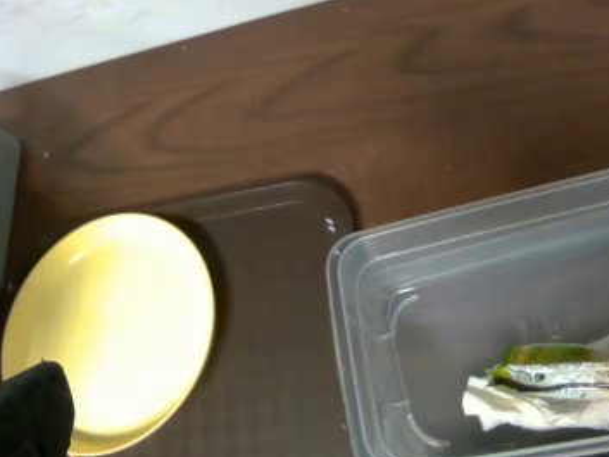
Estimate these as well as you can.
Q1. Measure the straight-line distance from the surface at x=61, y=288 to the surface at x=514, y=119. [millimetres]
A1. about 397 mm

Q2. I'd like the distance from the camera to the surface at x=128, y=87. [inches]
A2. about 21.9 in

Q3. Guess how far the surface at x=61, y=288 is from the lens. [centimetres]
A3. about 48.8 cm

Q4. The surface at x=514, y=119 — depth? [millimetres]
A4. about 419 mm

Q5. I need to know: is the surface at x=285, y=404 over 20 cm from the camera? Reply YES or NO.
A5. YES

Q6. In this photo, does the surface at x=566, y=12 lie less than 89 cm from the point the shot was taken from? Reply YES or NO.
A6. YES

